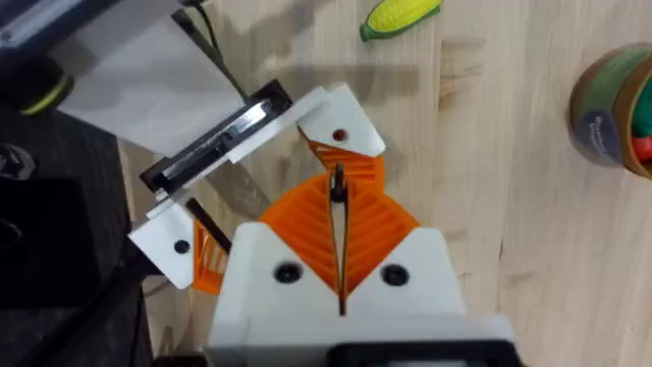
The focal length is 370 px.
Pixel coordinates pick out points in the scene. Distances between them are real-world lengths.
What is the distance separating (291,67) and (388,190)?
17.6 centimetres

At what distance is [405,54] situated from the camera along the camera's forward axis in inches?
15.70

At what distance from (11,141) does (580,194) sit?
157.5cm

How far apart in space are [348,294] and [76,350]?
0.941 feet

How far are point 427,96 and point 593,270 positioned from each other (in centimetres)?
31.7

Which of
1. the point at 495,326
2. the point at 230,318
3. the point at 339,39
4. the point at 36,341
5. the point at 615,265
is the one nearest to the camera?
the point at 495,326

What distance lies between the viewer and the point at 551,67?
16.03 inches

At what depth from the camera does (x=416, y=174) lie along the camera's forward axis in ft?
1.424

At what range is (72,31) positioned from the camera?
107 mm

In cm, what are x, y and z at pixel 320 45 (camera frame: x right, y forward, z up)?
(-1.1, 39.3, 14.0)

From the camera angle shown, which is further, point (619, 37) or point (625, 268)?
point (625, 268)

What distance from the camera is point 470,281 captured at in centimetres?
47.3

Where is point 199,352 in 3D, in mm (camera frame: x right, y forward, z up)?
(-172, 488, -228)

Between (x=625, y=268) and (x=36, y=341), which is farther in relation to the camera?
(x=36, y=341)

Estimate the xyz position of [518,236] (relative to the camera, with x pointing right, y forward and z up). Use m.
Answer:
(0.231, 0.459, -0.071)

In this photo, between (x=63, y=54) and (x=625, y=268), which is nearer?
(x=63, y=54)

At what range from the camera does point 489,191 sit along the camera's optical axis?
17.41 inches

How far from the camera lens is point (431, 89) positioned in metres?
0.409

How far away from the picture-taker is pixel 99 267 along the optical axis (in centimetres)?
138.0

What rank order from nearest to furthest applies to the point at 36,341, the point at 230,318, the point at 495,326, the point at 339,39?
the point at 495,326, the point at 230,318, the point at 339,39, the point at 36,341

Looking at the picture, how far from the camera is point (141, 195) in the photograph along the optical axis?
0.429 meters

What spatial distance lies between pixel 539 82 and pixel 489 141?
8.2 cm

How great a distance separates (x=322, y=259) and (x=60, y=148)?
1429 mm
